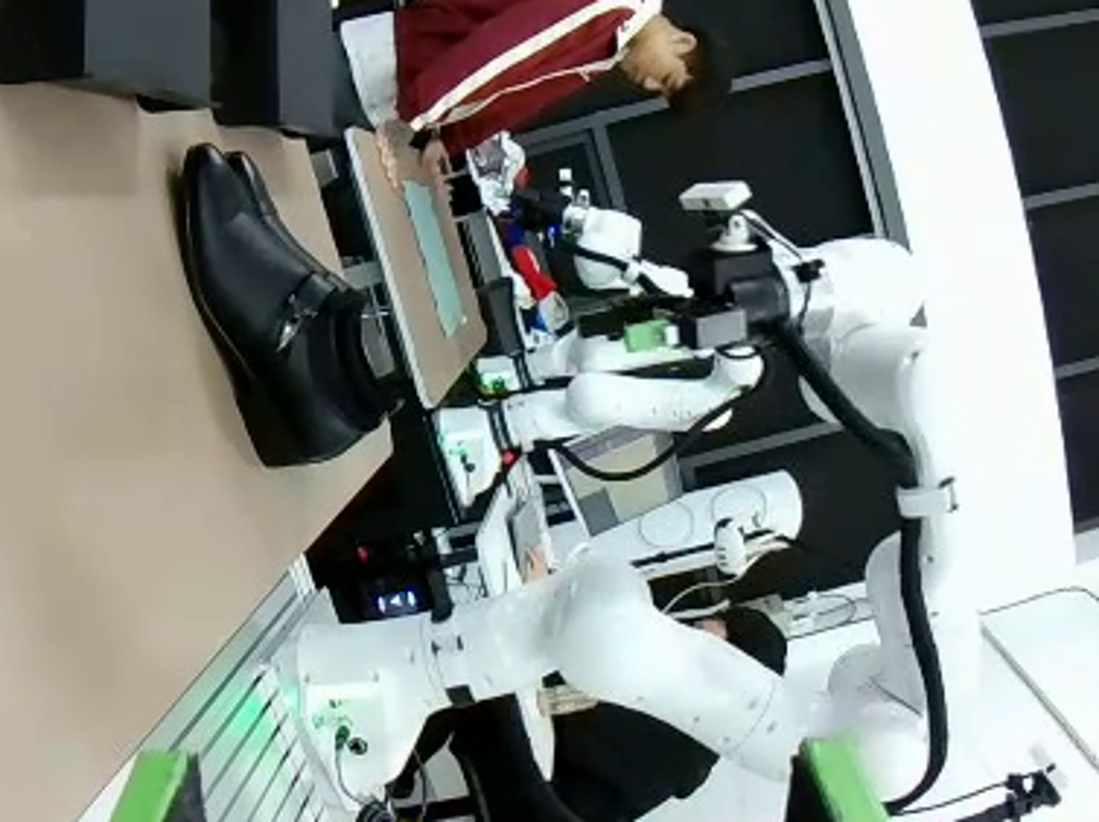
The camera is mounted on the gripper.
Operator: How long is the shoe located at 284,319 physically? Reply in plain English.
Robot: My estimate is 10 inches.
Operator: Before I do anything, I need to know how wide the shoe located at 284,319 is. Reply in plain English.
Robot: My estimate is 4 inches.
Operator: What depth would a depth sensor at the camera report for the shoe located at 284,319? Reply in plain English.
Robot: It's 31 inches away.
